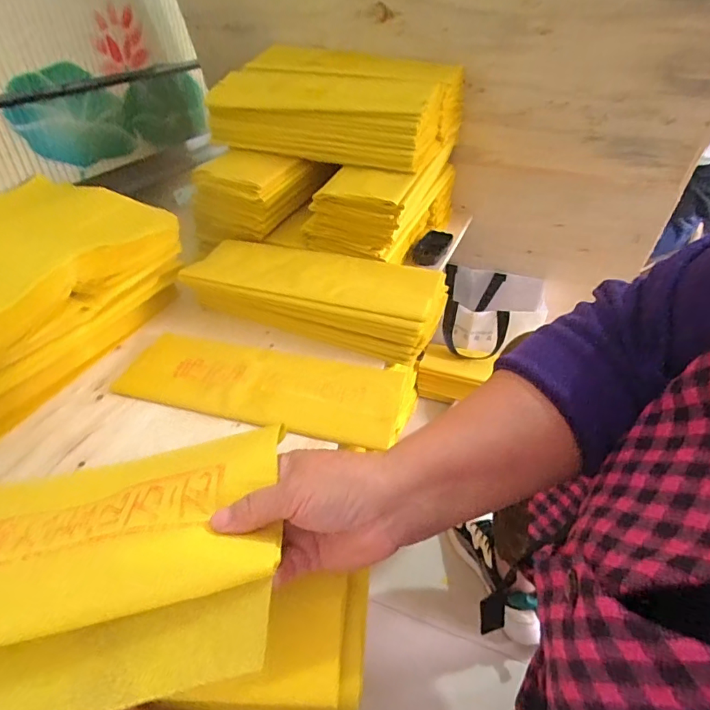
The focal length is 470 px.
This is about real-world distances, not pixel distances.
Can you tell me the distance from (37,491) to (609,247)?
3.447ft

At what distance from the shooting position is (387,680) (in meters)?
0.690

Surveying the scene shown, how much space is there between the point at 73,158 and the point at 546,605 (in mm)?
1017

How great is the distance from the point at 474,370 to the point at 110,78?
96.8 cm

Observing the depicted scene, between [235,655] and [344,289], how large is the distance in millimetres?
470

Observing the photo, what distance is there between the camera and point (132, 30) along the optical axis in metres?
0.933

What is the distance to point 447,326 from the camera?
1.133 m

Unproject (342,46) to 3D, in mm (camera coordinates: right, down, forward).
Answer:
(-25, -604, 915)

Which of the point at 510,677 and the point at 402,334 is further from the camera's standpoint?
the point at 510,677

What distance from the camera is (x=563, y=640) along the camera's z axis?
21.6 cm

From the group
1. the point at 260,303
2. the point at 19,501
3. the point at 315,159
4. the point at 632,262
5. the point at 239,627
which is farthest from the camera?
the point at 632,262

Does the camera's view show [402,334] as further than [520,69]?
No

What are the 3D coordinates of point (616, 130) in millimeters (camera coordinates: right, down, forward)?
(454, -390, 813)

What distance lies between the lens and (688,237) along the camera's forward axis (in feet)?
3.726

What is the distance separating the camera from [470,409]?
0.957 feet

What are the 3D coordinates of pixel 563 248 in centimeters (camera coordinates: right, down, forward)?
(46.0, -23.5, 103.1)

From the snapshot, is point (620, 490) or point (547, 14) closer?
point (620, 490)

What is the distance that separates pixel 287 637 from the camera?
28.6cm

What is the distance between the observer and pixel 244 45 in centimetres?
99.5

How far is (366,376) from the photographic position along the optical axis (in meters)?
0.602

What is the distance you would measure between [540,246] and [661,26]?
438 mm

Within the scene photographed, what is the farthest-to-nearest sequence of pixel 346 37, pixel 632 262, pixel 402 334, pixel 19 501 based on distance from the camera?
pixel 632 262
pixel 346 37
pixel 402 334
pixel 19 501

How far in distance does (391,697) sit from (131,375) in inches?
23.01
